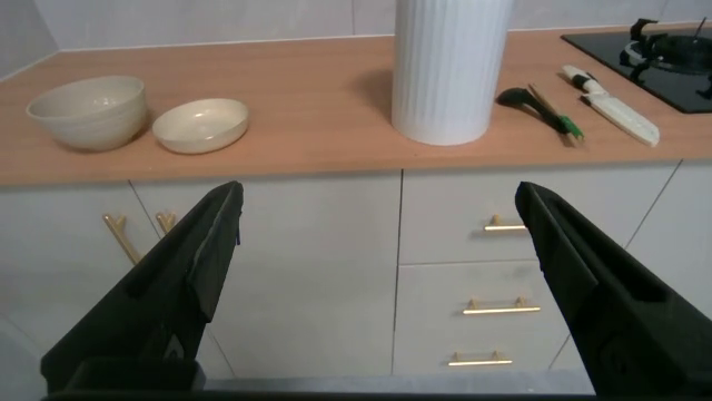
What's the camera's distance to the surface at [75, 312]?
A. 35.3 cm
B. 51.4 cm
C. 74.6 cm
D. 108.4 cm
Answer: C.
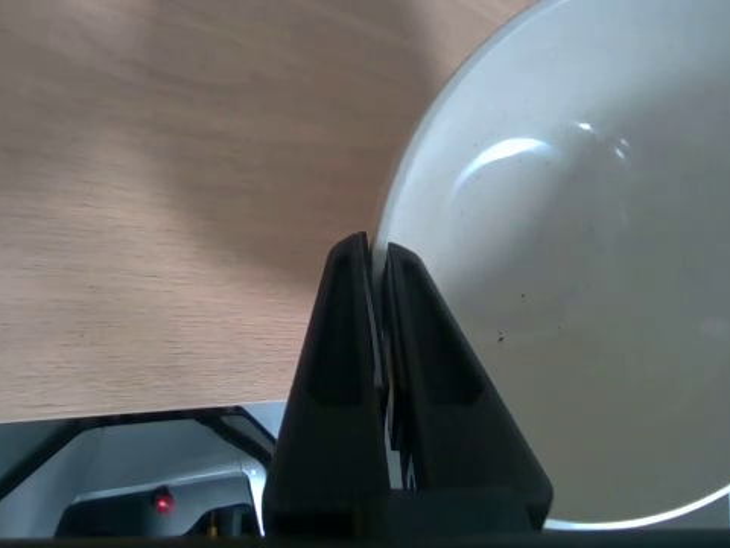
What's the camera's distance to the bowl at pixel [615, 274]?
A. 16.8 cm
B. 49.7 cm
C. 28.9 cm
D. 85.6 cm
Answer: A.
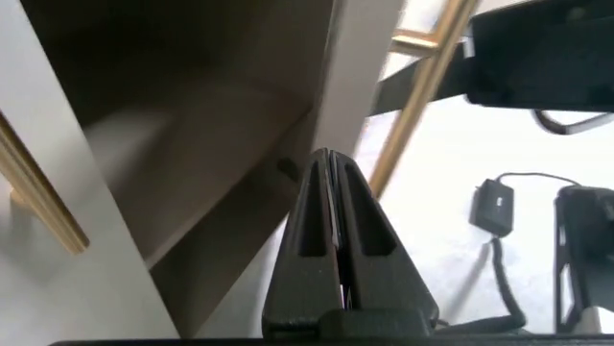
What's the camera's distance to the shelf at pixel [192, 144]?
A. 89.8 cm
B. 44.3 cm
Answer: B.
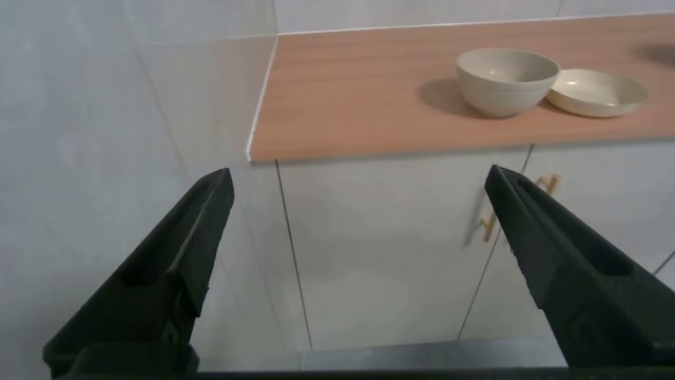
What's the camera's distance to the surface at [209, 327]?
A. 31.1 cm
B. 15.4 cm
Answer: A.
